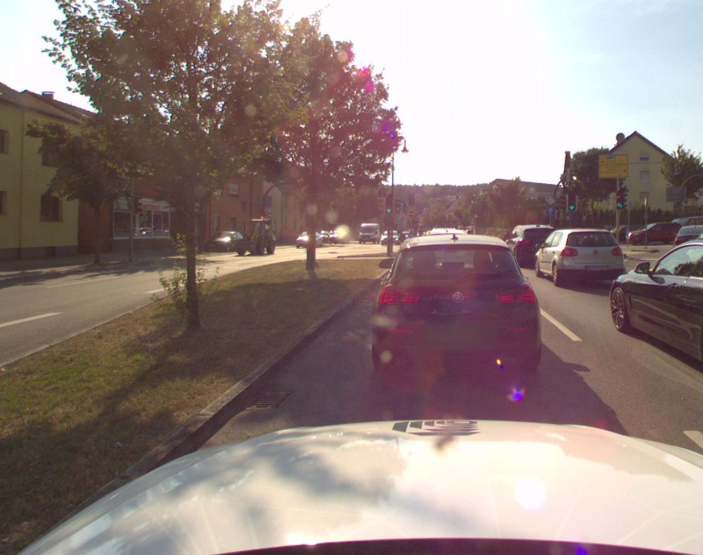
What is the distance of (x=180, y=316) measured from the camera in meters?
8.95

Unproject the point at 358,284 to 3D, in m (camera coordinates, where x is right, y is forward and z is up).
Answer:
(0.27, 13.16, -0.15)

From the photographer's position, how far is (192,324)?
7.53m

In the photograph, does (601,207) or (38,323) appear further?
(601,207)

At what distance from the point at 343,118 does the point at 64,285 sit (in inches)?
364

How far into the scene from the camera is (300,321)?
26.5ft

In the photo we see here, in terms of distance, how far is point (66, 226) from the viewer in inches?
1171

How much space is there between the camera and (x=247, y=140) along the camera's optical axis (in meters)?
6.76

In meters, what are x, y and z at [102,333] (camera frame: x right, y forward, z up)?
(-3.31, 7.83, -0.71)

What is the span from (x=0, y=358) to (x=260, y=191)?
51.7 meters

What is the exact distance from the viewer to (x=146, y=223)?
40.1 meters

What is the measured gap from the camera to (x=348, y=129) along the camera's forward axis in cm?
1515

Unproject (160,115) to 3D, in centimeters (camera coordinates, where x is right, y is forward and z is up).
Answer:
(-230, 667, 199)

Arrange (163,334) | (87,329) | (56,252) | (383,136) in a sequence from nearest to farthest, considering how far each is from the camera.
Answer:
1. (163,334)
2. (87,329)
3. (383,136)
4. (56,252)

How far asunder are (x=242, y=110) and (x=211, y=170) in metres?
1.03

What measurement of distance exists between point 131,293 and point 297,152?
5983 millimetres

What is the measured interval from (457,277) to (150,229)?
36.2 m

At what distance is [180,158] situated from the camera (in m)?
6.55

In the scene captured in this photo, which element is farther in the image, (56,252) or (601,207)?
(601,207)

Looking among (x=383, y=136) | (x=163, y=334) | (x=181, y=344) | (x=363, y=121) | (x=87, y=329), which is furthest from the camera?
(x=383, y=136)

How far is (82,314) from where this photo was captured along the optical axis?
10360mm

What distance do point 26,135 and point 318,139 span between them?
13.7 meters

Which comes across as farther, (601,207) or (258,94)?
(601,207)
